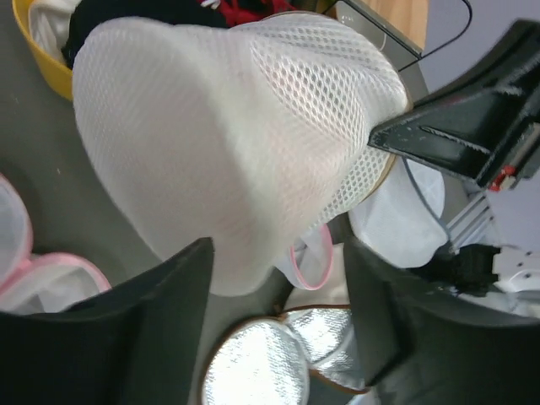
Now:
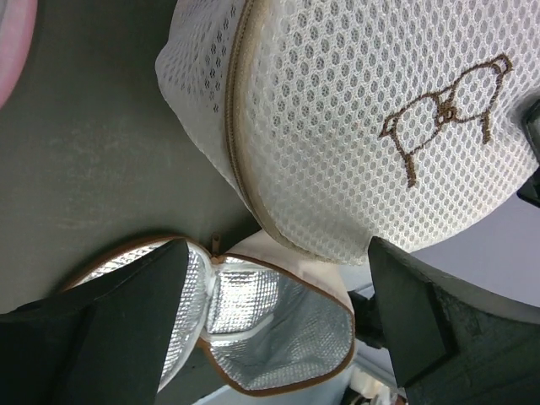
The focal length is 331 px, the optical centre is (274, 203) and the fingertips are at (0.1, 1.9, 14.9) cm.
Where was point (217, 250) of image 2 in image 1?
[279, 310]
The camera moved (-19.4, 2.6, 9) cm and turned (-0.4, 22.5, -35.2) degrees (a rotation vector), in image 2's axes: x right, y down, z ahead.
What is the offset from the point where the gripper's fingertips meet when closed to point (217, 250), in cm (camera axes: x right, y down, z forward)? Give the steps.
Match in image 1: (279, 310)
Lens distortion: small
Corrected for the turn = (279, 310) rotated by (0.4, -22.5, 35.2) degrees = (79, 259)
Shift in x = 79 - 217 = -138 px
Pixels from centre = 79 - 274 = -195 px
Depth = (focal length * move right - pixels from centre * move ahead) / shift = (331 * (-19.4) - (-195) * 9) / (-138) = (-6421.4 - (-1755)) / (-138) = -4666.4 / (-138) = 33.8 cm
Right of the camera = (x - centre x) * depth / focal length = (217 - 274) * 33.8 / 331 = -5.8 cm
Down from the camera = (y - centre y) * depth / focal length = (250 - 203) * 33.8 / 331 = 4.8 cm
From the fingertips = (right, down, depth) - fingertips = (-5.8, 4.8, 33.8) - (0.1, 1.9, 14.9) = (-5.9, 2.9, 18.9) cm
Is that point where the fingertips would close? no
